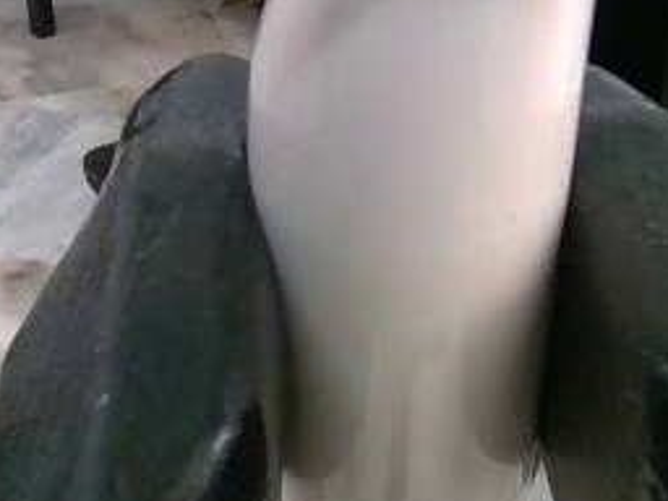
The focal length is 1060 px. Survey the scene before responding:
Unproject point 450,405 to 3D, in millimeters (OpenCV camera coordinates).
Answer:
(8, 10, 76)

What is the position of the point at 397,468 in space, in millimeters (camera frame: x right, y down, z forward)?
(5, 16, 81)

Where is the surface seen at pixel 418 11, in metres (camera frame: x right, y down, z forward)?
(0.005, -0.014, 0.059)

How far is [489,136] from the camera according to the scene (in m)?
0.063

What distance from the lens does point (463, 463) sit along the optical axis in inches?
3.21

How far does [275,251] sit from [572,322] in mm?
21

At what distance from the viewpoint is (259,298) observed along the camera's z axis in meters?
0.066

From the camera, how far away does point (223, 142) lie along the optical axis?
0.245 feet

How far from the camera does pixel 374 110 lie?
62mm

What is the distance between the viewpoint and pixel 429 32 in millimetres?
60

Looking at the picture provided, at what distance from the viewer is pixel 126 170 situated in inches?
2.90

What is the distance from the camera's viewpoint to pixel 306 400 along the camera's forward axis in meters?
0.079

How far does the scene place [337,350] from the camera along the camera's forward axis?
0.241ft
